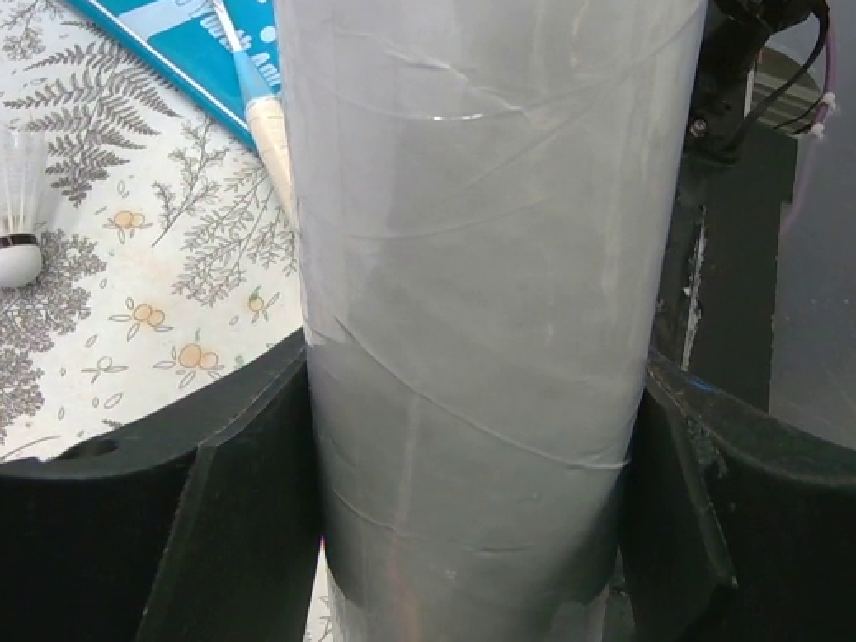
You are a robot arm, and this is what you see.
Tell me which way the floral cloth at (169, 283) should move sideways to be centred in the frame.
right
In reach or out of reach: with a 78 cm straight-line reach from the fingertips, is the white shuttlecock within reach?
yes
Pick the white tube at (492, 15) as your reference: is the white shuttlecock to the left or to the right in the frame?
left
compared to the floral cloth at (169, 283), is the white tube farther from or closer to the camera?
closer
